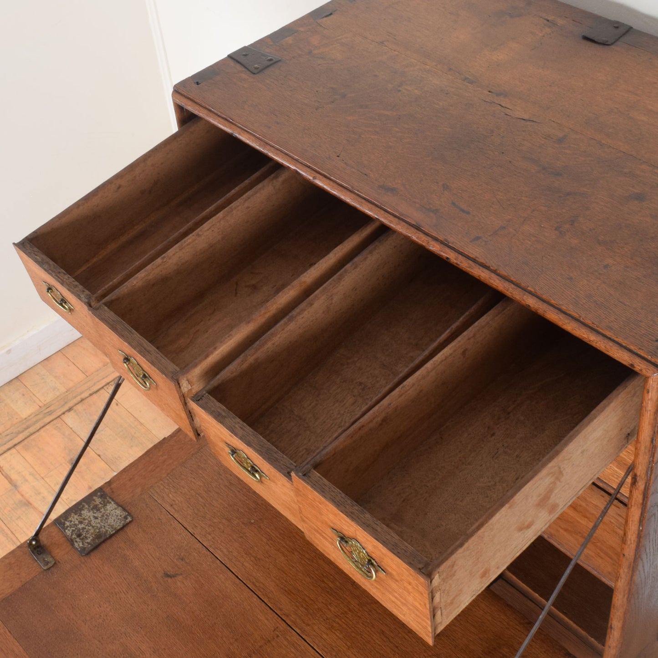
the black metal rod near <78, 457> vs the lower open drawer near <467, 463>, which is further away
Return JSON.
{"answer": "black metal rod"}
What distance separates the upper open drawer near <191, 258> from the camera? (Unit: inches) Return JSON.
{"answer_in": 59.4}
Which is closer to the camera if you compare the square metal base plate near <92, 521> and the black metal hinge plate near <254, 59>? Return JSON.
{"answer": "black metal hinge plate"}
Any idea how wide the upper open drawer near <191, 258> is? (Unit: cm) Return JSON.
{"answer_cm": 39.9}
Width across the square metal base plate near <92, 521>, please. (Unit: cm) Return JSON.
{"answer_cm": 7.2}
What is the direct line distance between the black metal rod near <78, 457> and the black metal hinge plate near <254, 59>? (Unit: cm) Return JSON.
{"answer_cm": 64.8}
